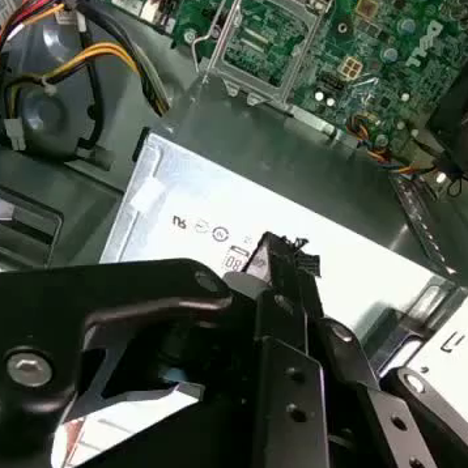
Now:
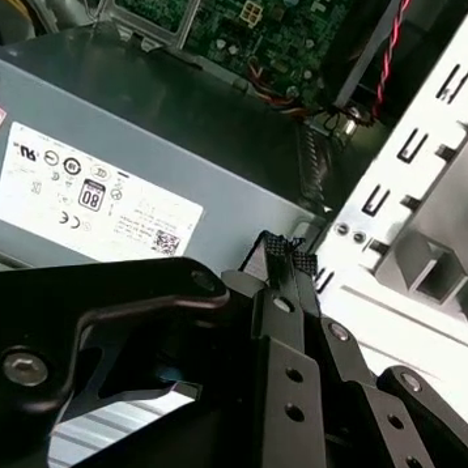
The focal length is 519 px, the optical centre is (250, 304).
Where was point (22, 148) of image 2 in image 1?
[175, 217]
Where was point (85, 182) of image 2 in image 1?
[231, 248]
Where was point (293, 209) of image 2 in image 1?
[429, 276]
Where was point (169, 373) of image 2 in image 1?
on the gripper
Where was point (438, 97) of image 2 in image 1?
out of view
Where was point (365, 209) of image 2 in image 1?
out of view
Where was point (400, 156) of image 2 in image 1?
out of view
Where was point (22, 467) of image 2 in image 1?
on the gripper
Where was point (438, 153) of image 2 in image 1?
out of view
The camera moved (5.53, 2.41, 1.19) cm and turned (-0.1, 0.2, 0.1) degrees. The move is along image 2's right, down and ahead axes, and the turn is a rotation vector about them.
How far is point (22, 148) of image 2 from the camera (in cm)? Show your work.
In image 1: (175, 217)
Lens distortion: small
Corrected for the turn = (175, 217) rotated by (0.1, -0.2, -0.1) degrees = (173, 216)
Disparity in x = 173 − 22 = 151 px
Pixels from centre = 173 − 250 = -77 px
Depth = (focal length × move right − pixels from centre × move ahead) / disparity = (519 × 5.53 − (-77) × 1.19) / 151 = (2870.07 − (-91.63)) / 151 = 2961.7 / 151 = 19.6 cm
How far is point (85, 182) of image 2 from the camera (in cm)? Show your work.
In image 1: (231, 248)
Lens distortion: small
Corrected for the turn = (231, 248) rotated by (0.1, -0.2, -0.1) degrees = (229, 247)
Disparity in x = 229 − 85 = 144 px
Pixels from centre = 229 − 250 = -21 px
Depth = (focal length × move right − pixels from centre × move ahead) / disparity = (519 × 5.53 − (-21) × 1.19) / 144 = (2870.07 − (-24.99)) / 144 = 2895.06 / 144 = 20.1 cm
